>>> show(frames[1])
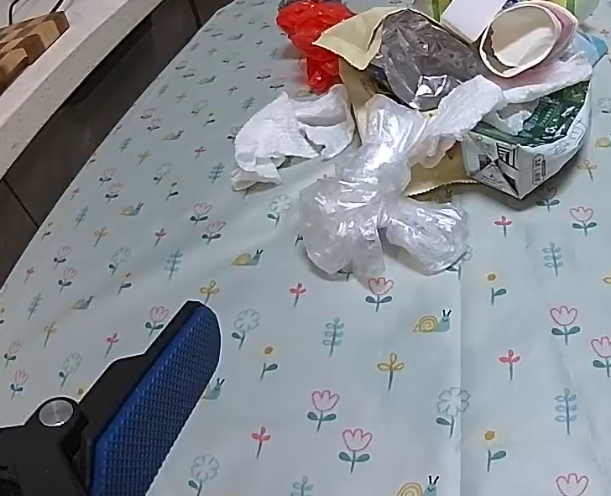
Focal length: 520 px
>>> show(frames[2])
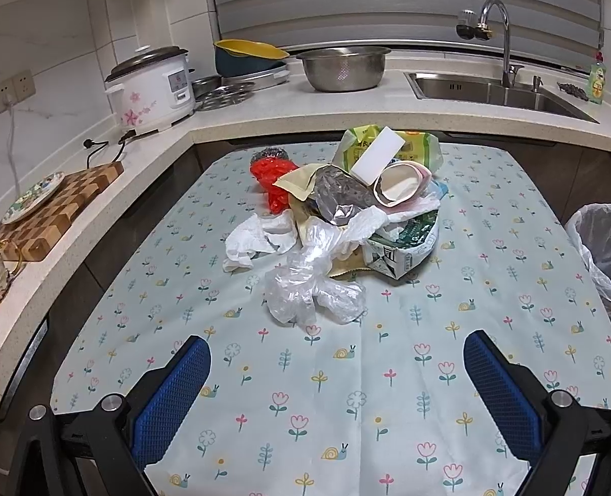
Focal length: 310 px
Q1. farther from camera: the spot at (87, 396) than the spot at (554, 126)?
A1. No.

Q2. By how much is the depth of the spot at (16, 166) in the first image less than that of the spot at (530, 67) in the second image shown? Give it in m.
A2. 0.352

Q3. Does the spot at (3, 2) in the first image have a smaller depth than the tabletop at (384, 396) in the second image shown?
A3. No.

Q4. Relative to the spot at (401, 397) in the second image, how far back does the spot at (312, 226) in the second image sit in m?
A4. 0.088

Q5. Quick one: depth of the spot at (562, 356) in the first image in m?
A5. 0.246

